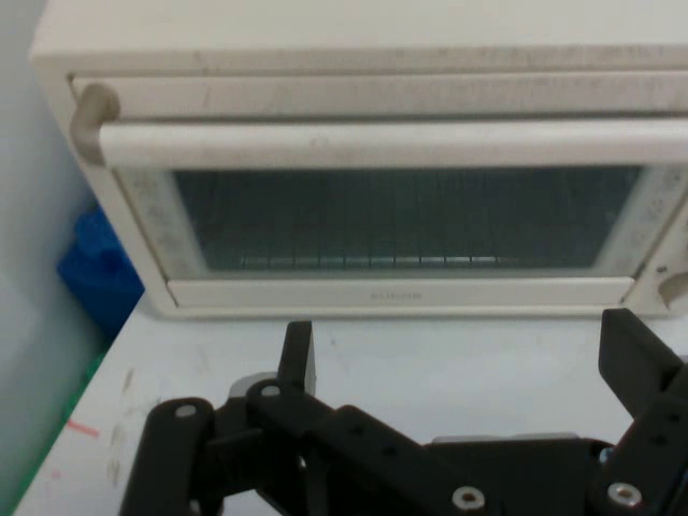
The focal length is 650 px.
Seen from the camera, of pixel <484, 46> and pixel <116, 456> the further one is pixel <116, 456>.
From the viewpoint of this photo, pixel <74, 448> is 57.1 cm away.
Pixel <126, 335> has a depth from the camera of 63.4 cm.
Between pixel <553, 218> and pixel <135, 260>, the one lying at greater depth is pixel <553, 218>.
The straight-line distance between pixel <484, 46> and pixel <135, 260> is 32.9 cm.
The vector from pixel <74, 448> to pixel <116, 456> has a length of 3.9 cm.
